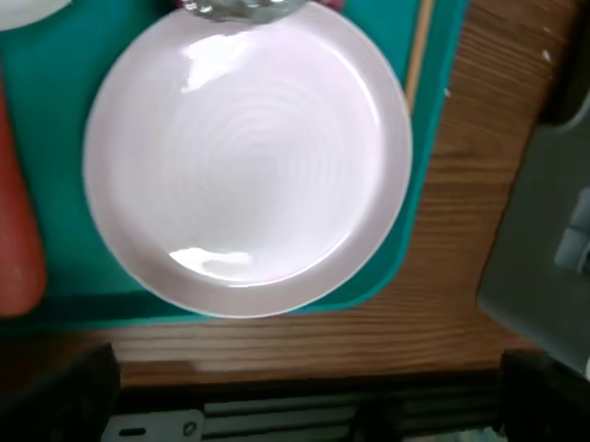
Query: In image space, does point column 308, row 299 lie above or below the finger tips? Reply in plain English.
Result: Point column 308, row 299 appears above the finger tips in the 2D image.
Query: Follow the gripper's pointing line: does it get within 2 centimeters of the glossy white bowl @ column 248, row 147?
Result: No.
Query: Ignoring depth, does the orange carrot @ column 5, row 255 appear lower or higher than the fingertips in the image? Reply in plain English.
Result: The orange carrot @ column 5, row 255 is higher in the image.
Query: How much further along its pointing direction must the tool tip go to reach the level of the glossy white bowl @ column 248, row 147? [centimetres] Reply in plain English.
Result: The glossy white bowl @ column 248, row 147 is 16.0 centimeters ahead.
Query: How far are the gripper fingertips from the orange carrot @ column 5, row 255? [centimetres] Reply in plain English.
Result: It's 17.3 centimeters.
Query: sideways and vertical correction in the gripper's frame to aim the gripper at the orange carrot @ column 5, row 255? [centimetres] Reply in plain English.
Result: It's 14.4 centimeters left and 2.6 centimeters down in the gripper's frame.
